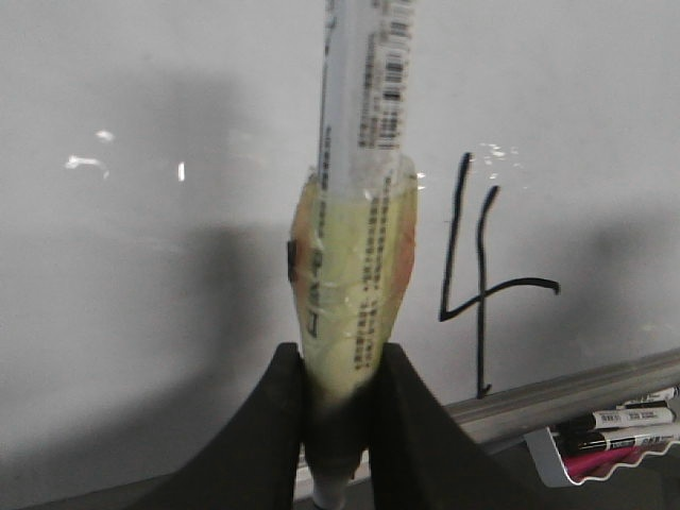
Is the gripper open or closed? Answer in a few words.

Closed around an object.

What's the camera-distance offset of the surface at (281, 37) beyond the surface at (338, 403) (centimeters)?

~3.4 cm

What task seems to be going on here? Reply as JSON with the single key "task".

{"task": "writing on a whiteboard with a held marker"}

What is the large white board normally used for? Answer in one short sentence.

It is normally used for writing or drawing on with dry-erase markers.

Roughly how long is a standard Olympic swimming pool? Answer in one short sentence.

A standard Olympic swimming pool is 50 metres long.

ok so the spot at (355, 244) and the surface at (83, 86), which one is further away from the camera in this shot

the surface at (83, 86)

